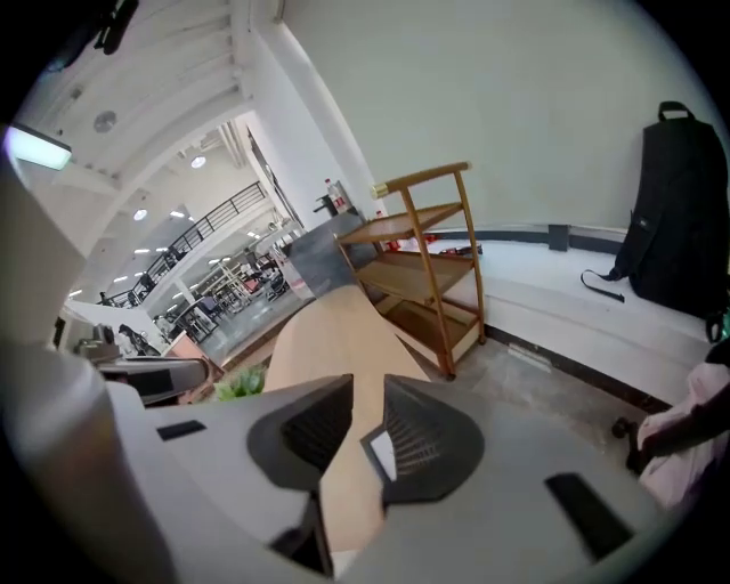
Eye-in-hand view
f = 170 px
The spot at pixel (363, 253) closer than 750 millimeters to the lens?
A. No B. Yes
A.
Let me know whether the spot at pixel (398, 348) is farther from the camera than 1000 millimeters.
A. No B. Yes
A.
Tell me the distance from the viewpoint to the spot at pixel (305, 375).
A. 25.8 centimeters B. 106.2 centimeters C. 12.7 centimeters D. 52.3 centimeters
D.
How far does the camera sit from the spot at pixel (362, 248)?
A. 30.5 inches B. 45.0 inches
B.
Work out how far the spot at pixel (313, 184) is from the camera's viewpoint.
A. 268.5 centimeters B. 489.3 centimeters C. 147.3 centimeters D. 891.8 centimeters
C.
